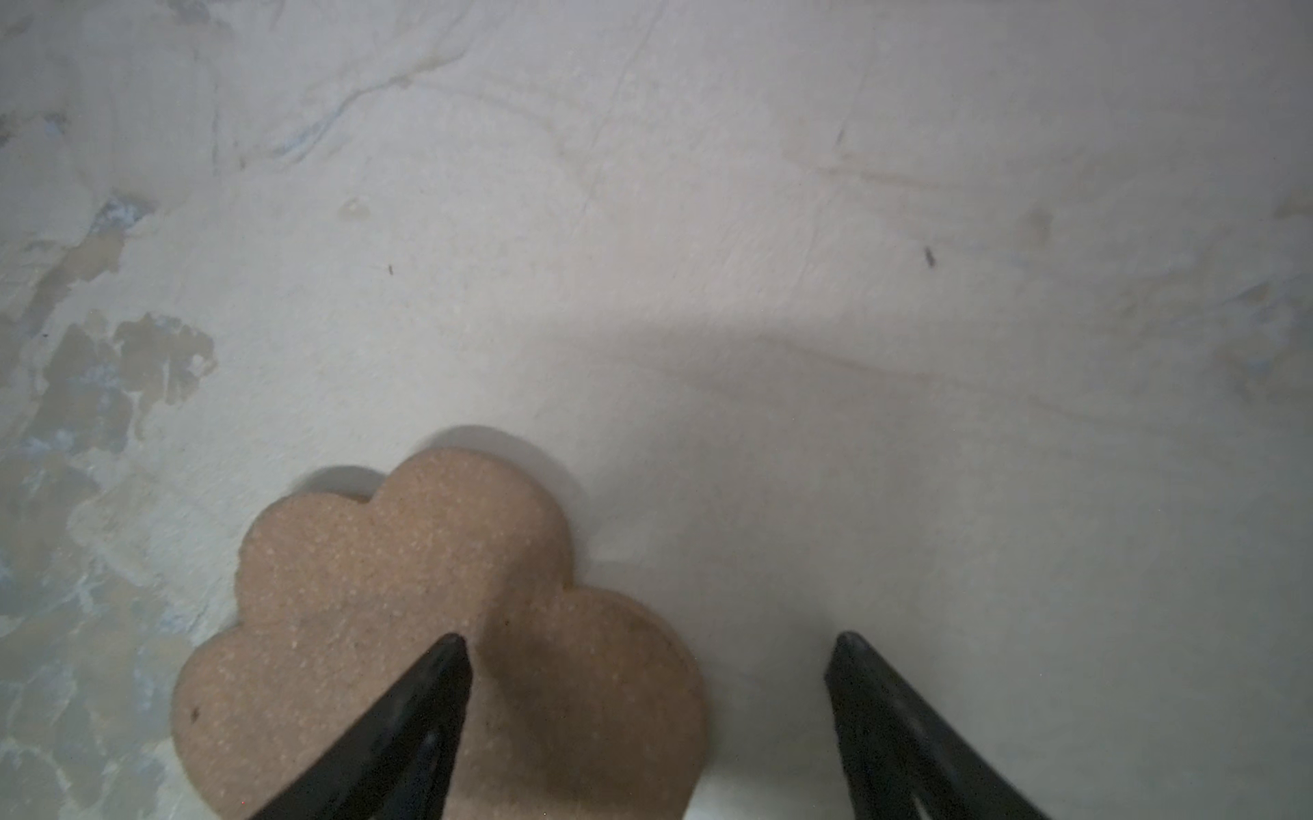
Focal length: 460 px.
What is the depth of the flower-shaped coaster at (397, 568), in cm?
11.5
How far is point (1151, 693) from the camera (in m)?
0.090
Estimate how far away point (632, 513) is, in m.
0.110
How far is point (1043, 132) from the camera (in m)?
0.108
